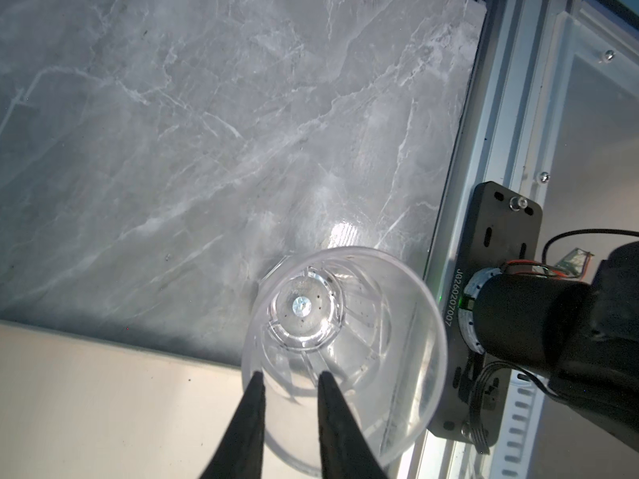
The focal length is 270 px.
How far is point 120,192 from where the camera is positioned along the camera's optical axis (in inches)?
6.13

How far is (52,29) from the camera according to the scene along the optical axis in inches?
5.67

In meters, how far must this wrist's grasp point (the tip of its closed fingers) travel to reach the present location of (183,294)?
0.108

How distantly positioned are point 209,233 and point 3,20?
16.4cm

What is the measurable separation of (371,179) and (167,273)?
0.523 ft

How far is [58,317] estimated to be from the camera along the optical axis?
0.144m

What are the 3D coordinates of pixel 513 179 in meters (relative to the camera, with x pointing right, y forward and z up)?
(0.175, 0.265, 0.052)

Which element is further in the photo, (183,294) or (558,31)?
(558,31)

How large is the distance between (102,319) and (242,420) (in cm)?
13.7

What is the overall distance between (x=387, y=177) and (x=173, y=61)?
17.1 centimetres

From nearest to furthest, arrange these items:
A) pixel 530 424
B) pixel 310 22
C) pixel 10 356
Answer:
pixel 10 356, pixel 310 22, pixel 530 424

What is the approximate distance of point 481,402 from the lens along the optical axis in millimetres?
230

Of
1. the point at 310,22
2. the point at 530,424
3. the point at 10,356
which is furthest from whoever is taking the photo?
the point at 530,424

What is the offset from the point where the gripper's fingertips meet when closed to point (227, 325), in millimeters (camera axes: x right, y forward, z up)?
(-52, 82, -5)

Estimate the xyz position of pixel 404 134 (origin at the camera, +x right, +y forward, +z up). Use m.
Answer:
(0.067, 0.226, 0.080)

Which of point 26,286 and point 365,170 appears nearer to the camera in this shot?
point 26,286

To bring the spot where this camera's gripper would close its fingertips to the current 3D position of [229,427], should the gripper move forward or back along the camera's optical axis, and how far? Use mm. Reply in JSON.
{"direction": "back", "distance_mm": 25}

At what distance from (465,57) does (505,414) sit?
0.295 m

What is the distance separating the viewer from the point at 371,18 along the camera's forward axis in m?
0.217

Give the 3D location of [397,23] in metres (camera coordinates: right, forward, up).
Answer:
(0.063, 0.225, 0.166)

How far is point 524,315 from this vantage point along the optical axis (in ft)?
0.605

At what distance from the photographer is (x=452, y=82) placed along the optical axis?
0.243m

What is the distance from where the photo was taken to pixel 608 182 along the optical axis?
12.03 inches

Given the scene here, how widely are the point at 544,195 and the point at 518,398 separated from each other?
0.577 ft

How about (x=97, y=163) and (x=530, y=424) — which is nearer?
(x=97, y=163)

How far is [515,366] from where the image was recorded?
19.1 centimetres

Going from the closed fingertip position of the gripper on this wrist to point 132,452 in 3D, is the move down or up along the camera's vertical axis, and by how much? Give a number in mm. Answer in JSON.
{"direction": "down", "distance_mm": 71}
